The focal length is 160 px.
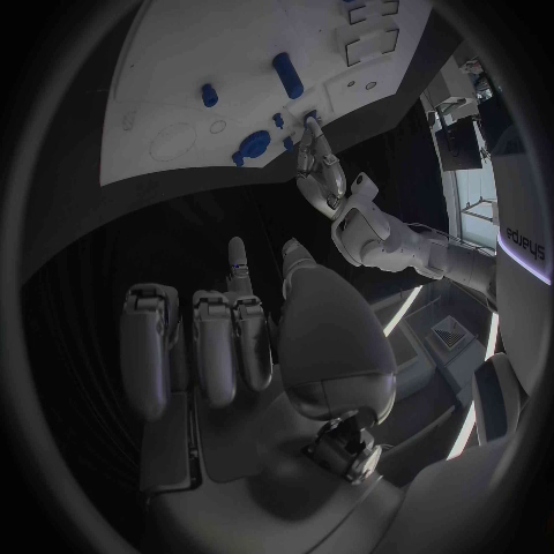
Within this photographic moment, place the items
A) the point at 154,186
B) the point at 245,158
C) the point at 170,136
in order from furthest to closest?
the point at 245,158, the point at 154,186, the point at 170,136

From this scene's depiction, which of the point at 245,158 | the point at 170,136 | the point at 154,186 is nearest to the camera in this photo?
the point at 170,136

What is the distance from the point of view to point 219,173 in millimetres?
313

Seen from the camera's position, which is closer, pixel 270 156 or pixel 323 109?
pixel 323 109

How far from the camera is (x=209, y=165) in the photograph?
9.86 inches

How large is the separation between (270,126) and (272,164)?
8.55 inches

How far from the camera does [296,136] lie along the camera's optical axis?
30.7 centimetres

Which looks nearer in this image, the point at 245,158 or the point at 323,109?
the point at 323,109

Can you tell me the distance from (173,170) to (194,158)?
3.9 centimetres

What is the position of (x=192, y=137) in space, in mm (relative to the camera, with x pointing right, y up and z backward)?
(-109, 148, -156)

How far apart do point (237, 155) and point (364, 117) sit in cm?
36.5

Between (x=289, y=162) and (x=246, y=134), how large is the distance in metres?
0.312

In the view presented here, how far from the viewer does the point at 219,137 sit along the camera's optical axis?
0.626ft

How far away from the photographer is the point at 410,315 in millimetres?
1908

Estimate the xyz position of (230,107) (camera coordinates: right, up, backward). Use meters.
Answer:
(-0.049, 0.151, -0.129)

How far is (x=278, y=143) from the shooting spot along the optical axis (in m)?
0.312

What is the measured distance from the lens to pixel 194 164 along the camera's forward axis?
0.711 feet

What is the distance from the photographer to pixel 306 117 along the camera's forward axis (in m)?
0.222

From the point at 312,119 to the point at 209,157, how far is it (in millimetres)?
185

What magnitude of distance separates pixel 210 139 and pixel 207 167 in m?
0.083

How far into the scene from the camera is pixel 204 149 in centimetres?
19.7

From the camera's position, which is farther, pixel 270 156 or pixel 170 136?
pixel 270 156

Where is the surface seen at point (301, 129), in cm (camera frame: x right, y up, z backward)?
(6.3, 26.4, -28.5)
